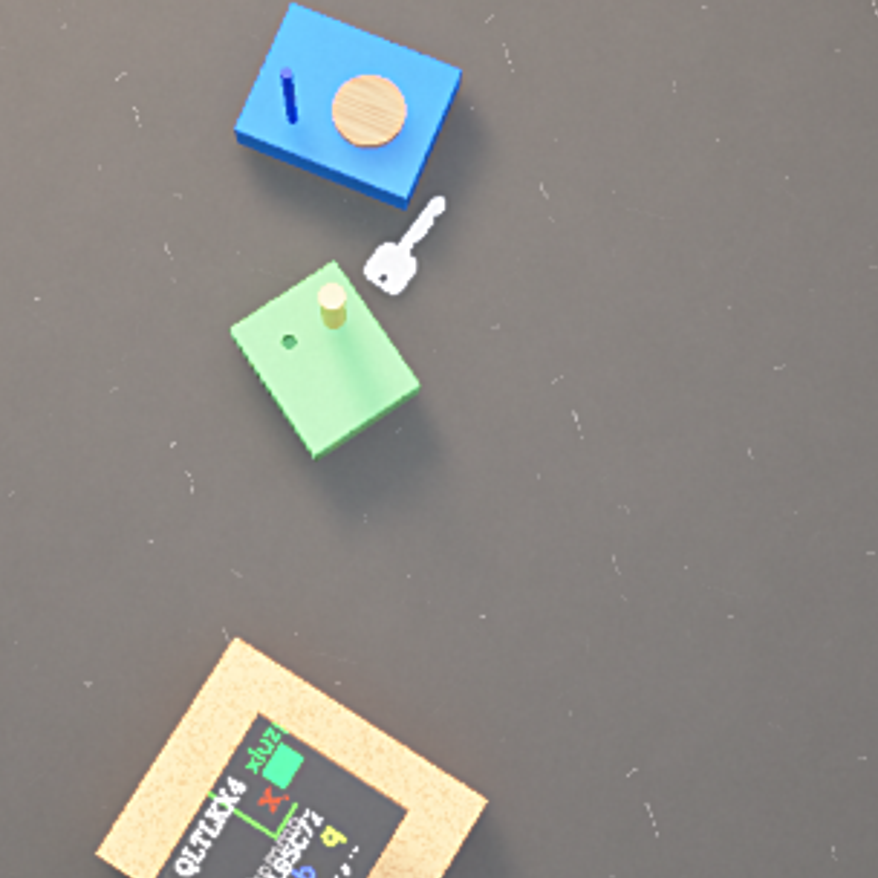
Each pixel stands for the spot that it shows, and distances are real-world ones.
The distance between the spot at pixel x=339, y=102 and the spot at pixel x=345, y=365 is 115 millimeters.
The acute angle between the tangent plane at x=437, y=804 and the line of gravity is 90 degrees.
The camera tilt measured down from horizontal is 81 degrees.
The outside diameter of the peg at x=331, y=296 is 11 millimeters.
